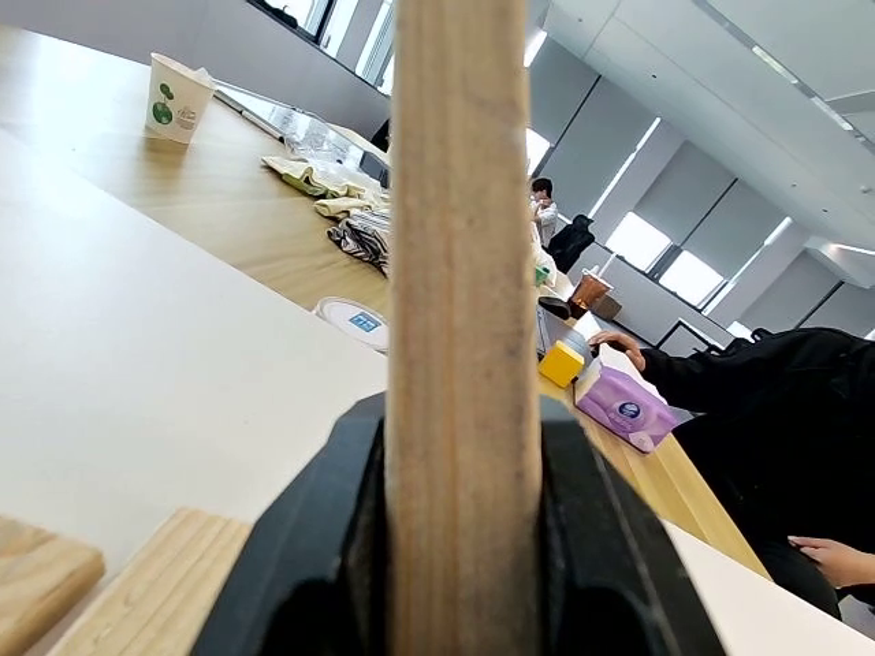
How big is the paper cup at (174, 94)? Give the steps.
Physical size ~ 8.7 cm
Opposite edges: (159, 133), (185, 67)
Size in pixels = sqrt((185 - 159)**2 + (133 - 67)**2) = 71 px
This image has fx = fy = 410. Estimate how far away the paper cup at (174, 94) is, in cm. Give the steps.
Depth = focal length * physical size / size in pixels = 410 * 8.7 / 71 = 50.2 cm
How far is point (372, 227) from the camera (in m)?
0.60
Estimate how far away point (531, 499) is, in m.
0.06
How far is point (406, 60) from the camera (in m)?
0.07
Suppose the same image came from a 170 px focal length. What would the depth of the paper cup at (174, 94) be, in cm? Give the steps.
Depth = focal length * physical size / size in pixels = 170 * 8.7 / 71 = 20.8 cm
